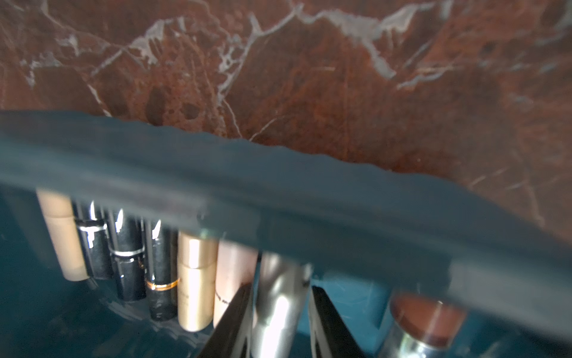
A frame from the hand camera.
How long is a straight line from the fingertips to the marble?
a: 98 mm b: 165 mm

a

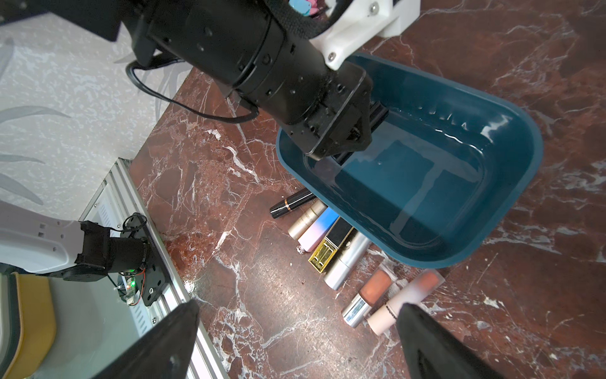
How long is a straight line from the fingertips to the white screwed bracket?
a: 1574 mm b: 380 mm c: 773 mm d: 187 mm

d

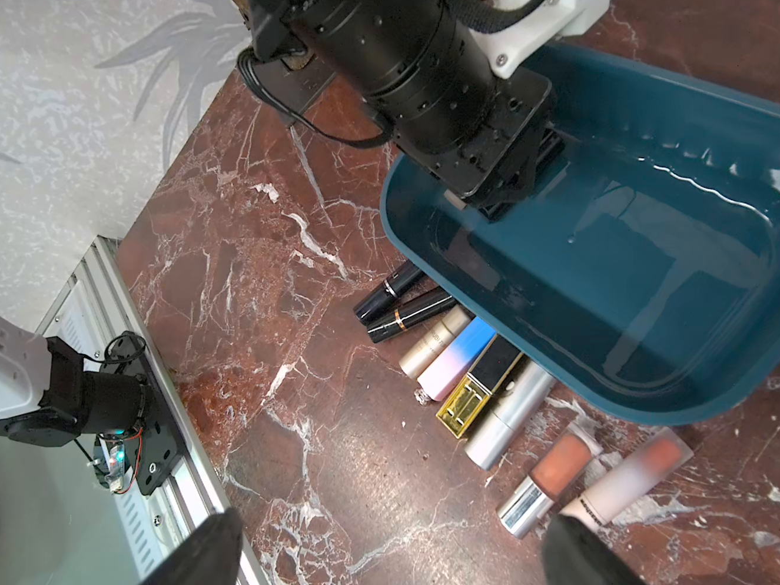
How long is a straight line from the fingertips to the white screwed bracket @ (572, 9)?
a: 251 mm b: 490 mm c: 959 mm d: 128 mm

a

